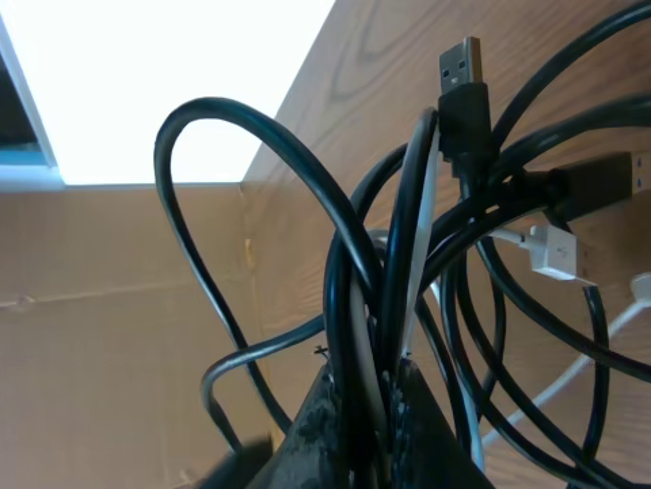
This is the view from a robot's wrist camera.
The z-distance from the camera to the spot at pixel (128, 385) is 86.3 cm.
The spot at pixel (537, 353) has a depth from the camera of 29.7 cm.
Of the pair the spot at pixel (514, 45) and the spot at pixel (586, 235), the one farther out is the spot at pixel (514, 45).
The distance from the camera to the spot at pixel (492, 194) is 14.0 cm.
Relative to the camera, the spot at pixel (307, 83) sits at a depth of 64.0 cm.
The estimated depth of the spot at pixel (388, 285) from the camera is 9.5 cm.
